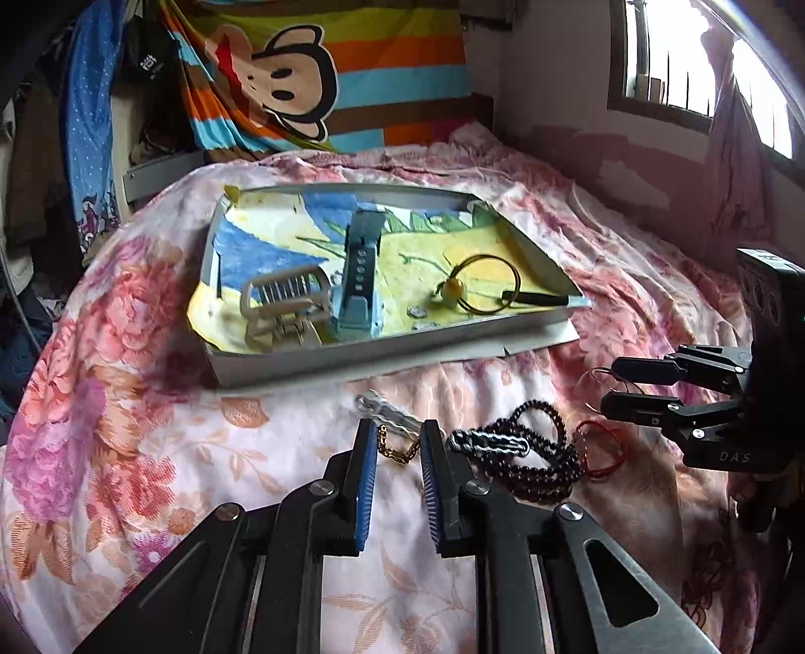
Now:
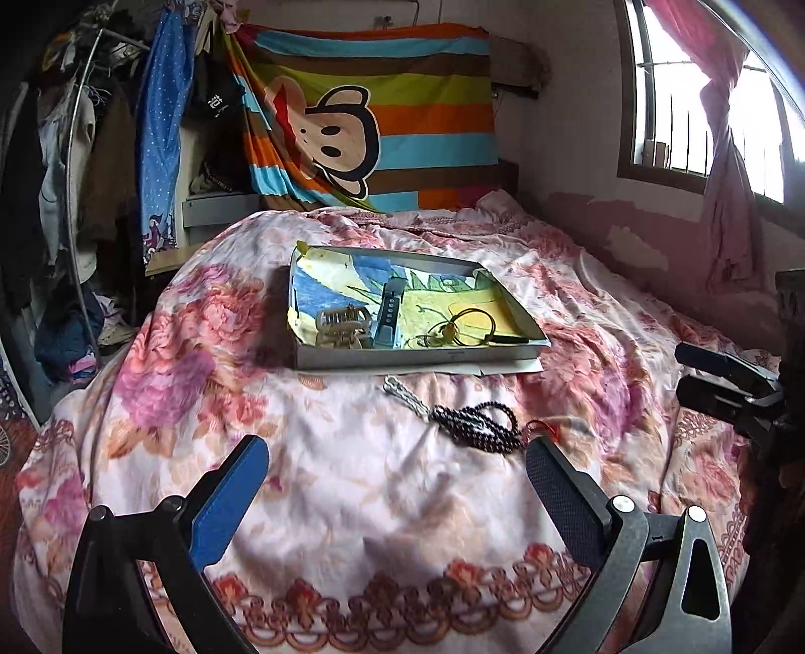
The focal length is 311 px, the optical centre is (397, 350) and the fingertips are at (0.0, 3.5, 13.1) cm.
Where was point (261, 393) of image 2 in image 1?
[163, 453]
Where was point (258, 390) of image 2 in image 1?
[158, 448]
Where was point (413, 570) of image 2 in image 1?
out of view
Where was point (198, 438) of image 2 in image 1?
[93, 549]
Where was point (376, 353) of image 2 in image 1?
[343, 349]
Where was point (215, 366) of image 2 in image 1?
[104, 407]
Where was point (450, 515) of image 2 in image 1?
out of view
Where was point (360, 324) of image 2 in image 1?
[312, 301]
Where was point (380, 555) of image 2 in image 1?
out of view
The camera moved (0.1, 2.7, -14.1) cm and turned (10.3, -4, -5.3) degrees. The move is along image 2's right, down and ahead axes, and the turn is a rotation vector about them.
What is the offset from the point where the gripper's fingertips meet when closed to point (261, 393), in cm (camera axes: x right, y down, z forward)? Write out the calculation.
Match in image 1: (163, 453)
Lens distortion: too large to triangulate
Estimated depth ≈ 26.6 cm
Right of the camera ≈ -12.5 cm
Down from the camera ≈ 3.9 cm
From the fingertips = (right, down, depth) - fingertips = (-12.5, 3.9, 26.6) - (0.0, 3.5, 13.1) = (-12.5, 0.4, 13.5) cm
If I closed now, would that point be between the fingertips? no
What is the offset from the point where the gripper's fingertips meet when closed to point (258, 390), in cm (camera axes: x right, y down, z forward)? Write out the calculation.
Match in image 1: (158, 448)
Lens distortion: too large to triangulate
Estimated depth ≈ 26.8 cm
Right of the camera ≈ -13.0 cm
Down from the camera ≈ 3.7 cm
From the fingertips = (right, down, depth) - fingertips = (-13.0, 3.7, 26.8) - (0.0, 3.5, 13.1) = (-13.0, 0.2, 13.7) cm
If I closed now, would that point be between the fingertips? no
